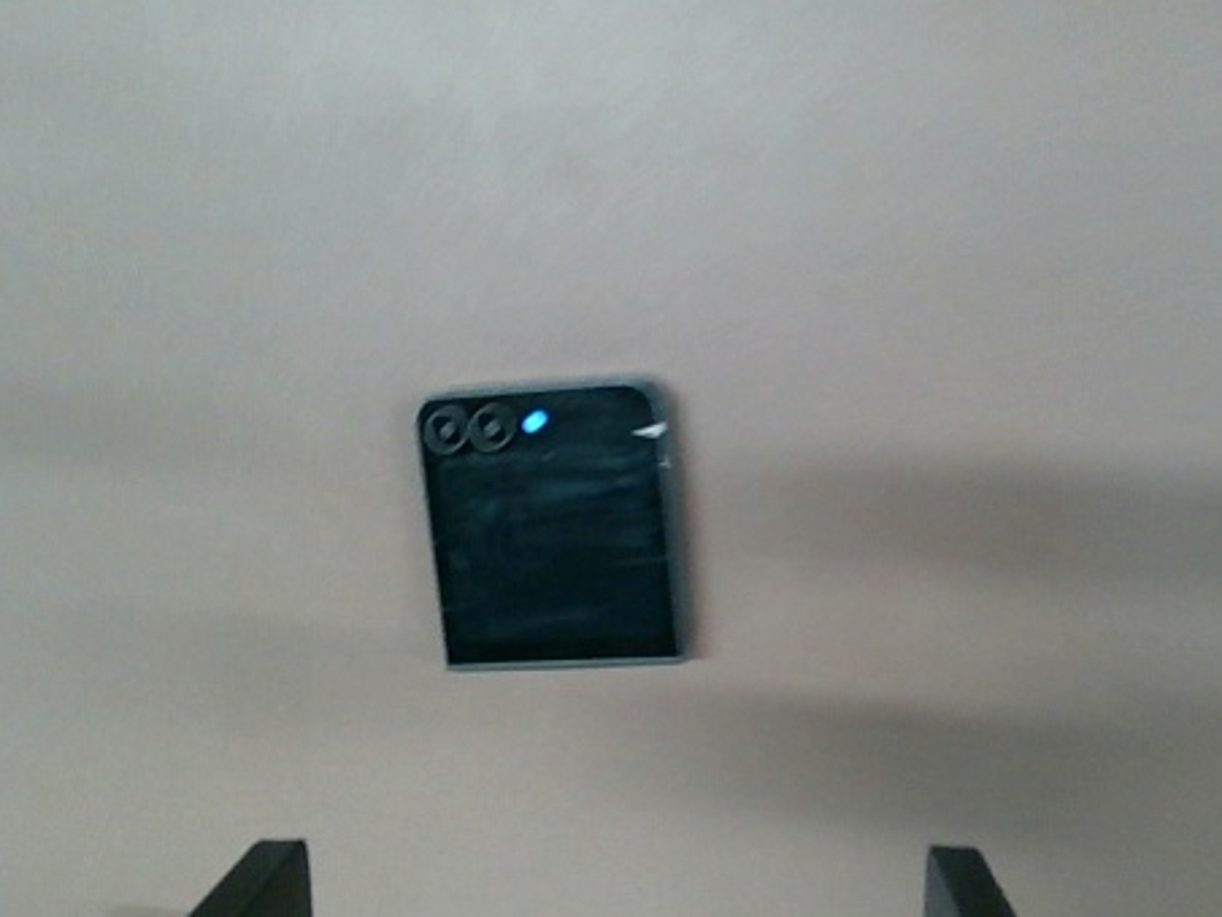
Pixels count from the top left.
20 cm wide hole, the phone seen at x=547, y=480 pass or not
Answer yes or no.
yes
